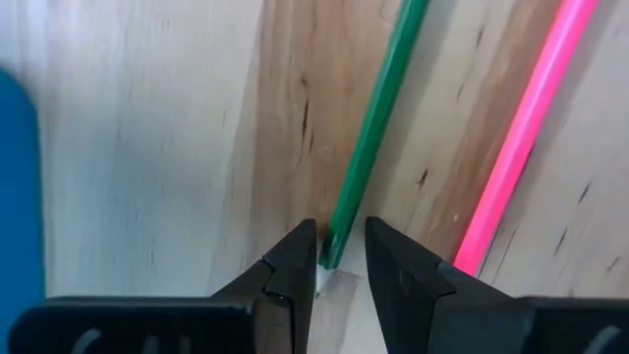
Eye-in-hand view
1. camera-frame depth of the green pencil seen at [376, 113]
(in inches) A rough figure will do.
roughly 4 inches
